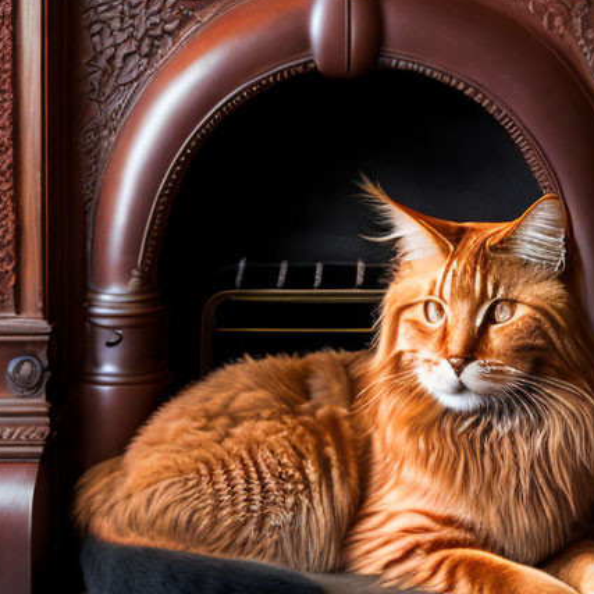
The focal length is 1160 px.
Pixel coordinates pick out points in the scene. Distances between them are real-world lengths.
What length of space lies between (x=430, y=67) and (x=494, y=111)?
0.15 m

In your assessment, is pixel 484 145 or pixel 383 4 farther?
pixel 484 145

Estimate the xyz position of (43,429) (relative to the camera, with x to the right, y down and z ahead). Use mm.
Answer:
(-468, 245, 2173)

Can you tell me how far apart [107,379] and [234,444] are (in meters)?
0.30

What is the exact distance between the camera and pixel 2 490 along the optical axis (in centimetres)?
212

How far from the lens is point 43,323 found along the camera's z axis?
2191mm

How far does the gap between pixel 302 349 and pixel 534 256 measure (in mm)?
770

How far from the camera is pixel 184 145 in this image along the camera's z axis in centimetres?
227

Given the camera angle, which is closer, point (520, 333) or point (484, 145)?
point (520, 333)

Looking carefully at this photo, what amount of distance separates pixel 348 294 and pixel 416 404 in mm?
424

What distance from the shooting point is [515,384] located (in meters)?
2.05

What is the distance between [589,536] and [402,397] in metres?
0.45

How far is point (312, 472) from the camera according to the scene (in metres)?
2.17

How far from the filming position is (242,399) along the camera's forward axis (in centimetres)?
226

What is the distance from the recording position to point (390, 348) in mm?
2190

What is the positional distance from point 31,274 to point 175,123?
40 cm

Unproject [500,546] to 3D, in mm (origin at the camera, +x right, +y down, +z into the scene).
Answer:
(371, 455, 2104)

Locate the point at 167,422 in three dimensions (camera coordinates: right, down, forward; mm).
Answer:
(-247, 240, 2232)

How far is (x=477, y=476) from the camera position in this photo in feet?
6.86

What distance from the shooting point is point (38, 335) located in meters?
2.18

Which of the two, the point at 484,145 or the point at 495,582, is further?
the point at 484,145
